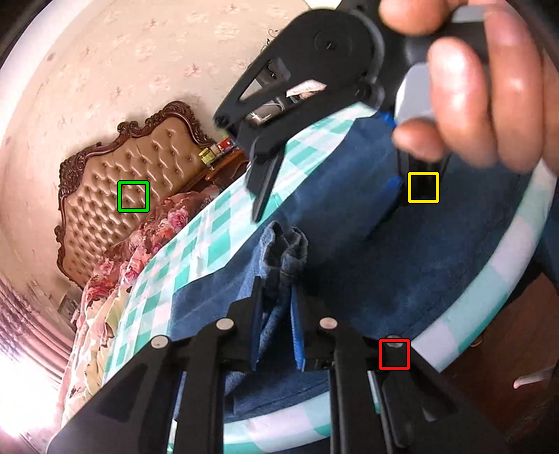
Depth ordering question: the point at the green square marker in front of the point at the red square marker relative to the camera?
no

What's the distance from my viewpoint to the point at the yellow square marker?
roughly 12 centimetres

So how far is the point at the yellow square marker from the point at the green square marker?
roughly 175 centimetres

